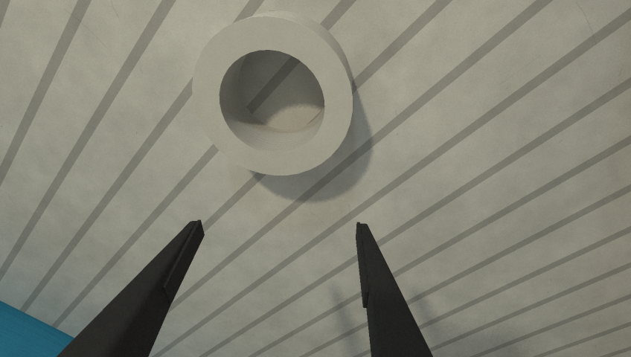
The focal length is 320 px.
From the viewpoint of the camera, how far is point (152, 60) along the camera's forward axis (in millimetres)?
269

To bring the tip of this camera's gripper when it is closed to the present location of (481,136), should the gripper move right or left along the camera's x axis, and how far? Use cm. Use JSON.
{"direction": "right", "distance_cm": 16.0}

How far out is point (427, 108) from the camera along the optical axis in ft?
0.89

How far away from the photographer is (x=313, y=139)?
0.24m

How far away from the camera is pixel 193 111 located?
11.39 inches

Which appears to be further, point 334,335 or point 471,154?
point 334,335

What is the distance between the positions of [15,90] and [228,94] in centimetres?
21.1

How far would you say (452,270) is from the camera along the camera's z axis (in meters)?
0.36

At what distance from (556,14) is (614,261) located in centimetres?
27.0

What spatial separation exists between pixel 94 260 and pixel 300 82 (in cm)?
35.1

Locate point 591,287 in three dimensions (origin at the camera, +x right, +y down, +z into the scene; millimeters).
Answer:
(307, 121, 357)

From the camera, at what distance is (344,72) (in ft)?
0.70

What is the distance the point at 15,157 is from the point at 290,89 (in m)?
0.30

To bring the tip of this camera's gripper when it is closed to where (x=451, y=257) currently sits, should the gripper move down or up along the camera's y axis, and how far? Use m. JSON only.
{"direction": "down", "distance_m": 0.063}

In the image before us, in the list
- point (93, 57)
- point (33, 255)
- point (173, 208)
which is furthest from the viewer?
point (33, 255)

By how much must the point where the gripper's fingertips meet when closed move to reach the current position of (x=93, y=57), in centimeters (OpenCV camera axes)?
(-17.0, -12.5, 12.2)

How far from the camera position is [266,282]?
0.40 m

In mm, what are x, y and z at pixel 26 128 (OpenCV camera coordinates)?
(-281, -49, 313)

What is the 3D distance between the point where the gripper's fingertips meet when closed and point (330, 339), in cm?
36.2

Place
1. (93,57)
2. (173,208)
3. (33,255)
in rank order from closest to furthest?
(93,57)
(173,208)
(33,255)

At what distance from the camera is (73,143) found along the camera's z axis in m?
0.32

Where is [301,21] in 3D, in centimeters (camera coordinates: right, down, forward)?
(-0.9, -10.2, 21.1)

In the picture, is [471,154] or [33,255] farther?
[33,255]

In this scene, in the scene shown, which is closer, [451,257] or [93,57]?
[93,57]

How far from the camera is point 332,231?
0.35m

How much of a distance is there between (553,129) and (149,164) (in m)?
0.37

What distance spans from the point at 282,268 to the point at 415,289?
160mm
